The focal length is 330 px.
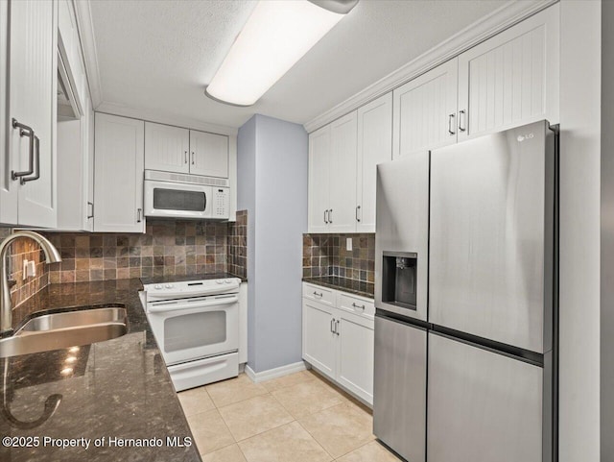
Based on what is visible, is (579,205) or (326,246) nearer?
(579,205)

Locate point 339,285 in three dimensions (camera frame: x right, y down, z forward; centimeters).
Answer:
(27, 45, 271)

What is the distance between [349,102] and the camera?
2.58 meters

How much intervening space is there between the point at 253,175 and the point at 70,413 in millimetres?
2379

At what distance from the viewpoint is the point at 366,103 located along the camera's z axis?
2492 millimetres

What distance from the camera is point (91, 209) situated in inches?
104

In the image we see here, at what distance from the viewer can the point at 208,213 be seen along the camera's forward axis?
10.3ft

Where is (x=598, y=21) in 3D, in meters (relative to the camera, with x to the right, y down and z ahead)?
(1.16, -0.84, 1.31)

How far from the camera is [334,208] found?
111 inches

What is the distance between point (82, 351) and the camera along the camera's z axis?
1158 millimetres

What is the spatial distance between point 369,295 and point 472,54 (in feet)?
5.11

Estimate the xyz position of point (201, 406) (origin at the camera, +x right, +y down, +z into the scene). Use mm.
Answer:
(-790, 1320, 2469)

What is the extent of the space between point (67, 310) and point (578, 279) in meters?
2.46

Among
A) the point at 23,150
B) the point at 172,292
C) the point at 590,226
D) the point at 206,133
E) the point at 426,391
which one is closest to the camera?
the point at 23,150

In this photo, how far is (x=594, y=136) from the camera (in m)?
1.30

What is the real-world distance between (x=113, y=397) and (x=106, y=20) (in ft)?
5.82

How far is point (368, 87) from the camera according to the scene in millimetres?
2367

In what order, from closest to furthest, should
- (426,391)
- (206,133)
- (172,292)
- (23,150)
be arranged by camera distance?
(23,150), (426,391), (172,292), (206,133)

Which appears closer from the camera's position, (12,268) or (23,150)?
(23,150)

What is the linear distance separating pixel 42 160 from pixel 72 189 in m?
1.18

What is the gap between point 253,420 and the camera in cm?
229

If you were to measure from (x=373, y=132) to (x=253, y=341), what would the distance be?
6.63 ft

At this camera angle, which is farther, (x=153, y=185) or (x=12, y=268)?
(x=153, y=185)
